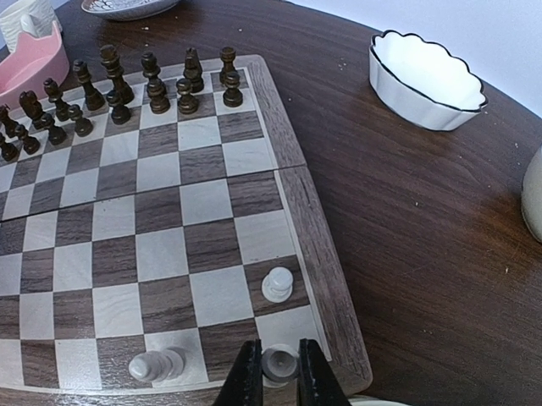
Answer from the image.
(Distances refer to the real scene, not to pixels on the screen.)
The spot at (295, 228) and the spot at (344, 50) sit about 11 inches from each other.
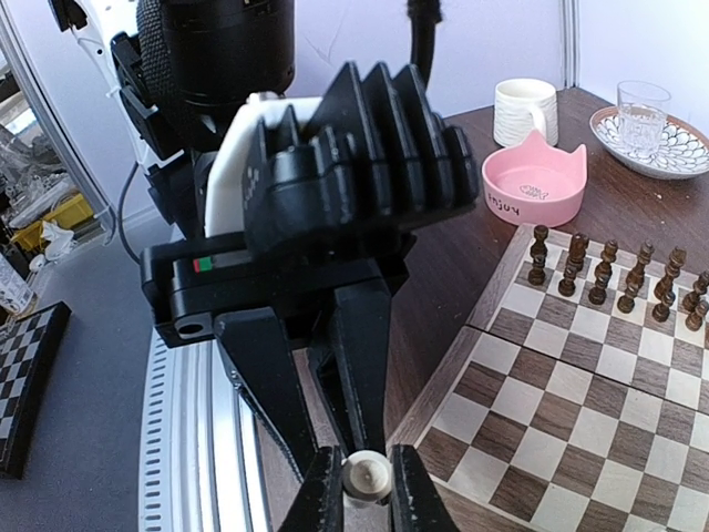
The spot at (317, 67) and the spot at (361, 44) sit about 3 inches from each other.
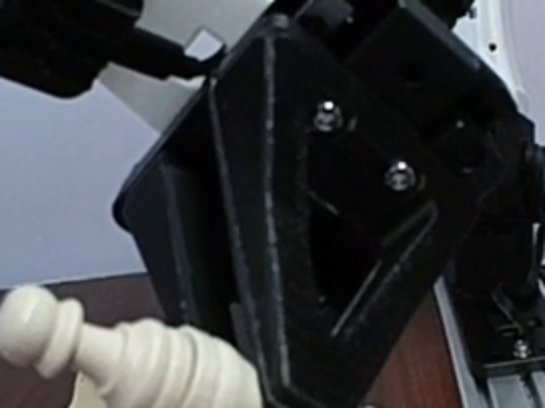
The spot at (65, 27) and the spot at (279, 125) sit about 2 inches from each other.
